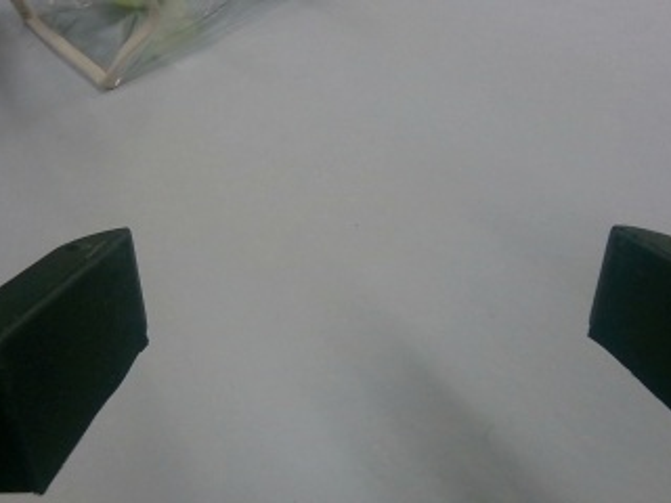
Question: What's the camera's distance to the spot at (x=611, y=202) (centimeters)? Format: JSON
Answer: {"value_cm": 19.3}

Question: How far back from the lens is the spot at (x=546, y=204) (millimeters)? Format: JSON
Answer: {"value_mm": 199}

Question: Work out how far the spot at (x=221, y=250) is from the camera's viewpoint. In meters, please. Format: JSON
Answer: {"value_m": 0.215}

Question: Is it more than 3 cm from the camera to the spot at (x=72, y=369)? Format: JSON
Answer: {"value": true}

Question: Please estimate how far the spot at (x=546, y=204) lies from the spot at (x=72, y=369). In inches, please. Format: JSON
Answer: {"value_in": 7.5}

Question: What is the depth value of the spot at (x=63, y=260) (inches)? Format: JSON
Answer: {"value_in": 3.0}

